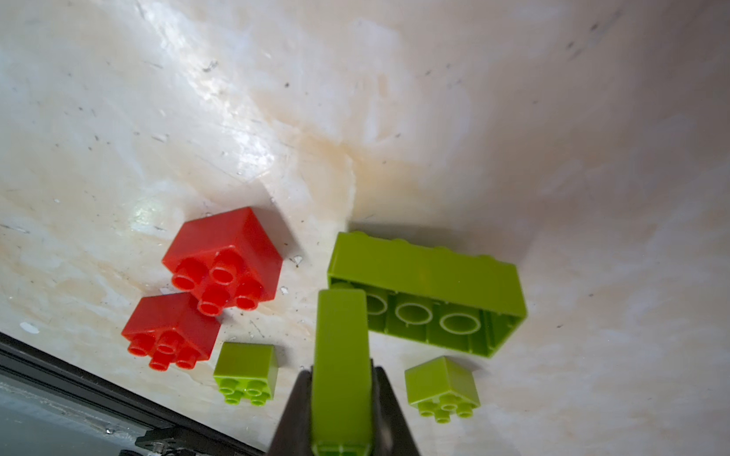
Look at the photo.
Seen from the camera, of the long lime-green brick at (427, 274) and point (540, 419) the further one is point (540, 419).
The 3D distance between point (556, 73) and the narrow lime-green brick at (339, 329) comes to nine centimetres.
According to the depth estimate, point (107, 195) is ten centimetres from the camera.
